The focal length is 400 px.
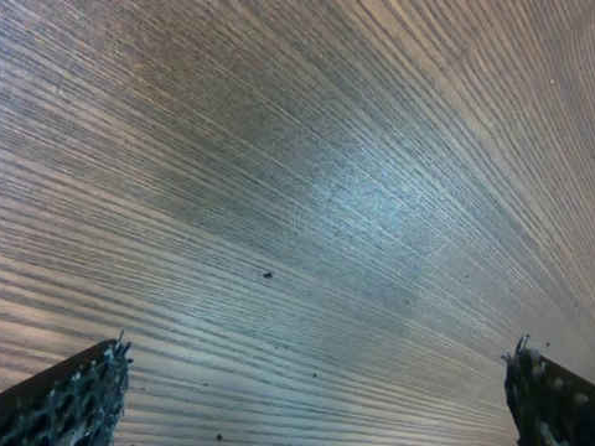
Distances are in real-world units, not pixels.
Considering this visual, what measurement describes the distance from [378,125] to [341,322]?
0.102 m

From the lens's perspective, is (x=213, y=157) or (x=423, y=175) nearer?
(x=213, y=157)

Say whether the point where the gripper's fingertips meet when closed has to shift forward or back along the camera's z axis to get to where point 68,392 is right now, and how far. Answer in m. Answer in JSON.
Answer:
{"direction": "back", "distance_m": 0.018}

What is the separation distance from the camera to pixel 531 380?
0.277 feet

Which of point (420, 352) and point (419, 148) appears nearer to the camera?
point (419, 148)

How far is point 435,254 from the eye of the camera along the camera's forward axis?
0.660ft

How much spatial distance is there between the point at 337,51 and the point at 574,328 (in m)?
0.339

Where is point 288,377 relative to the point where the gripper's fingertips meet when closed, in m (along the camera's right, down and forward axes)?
(-0.010, 0.046, 0.114)

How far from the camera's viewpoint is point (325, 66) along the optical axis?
128 mm

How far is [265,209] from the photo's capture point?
0.488ft

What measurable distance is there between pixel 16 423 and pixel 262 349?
0.131 m

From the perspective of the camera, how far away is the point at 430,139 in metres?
0.159

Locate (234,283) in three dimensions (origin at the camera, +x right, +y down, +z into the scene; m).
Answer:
(-0.025, 0.024, 0.162)

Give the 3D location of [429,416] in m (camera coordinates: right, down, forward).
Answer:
(0.105, 0.154, 0.311)

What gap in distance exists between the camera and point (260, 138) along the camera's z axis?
133 mm

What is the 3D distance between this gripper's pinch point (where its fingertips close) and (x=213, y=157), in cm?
7.3

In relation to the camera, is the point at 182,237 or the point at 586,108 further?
the point at 586,108

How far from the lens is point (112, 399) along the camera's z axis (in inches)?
3.62

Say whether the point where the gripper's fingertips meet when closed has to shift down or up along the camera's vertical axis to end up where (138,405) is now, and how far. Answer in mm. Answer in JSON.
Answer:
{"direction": "down", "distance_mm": 46}

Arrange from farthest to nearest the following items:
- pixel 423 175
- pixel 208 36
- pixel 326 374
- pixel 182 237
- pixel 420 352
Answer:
pixel 420 352, pixel 326 374, pixel 423 175, pixel 182 237, pixel 208 36

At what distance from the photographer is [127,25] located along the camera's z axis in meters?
0.104

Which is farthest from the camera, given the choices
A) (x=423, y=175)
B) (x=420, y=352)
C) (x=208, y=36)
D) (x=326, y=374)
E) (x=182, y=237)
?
(x=420, y=352)

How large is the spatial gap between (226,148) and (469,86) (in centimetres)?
9.7

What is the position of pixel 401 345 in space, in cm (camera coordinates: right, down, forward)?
(6.2, 7.3, 23.5)

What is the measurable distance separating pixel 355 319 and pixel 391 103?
0.362 ft

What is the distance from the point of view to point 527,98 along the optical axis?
0.167 m

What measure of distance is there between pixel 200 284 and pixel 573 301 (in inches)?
11.56
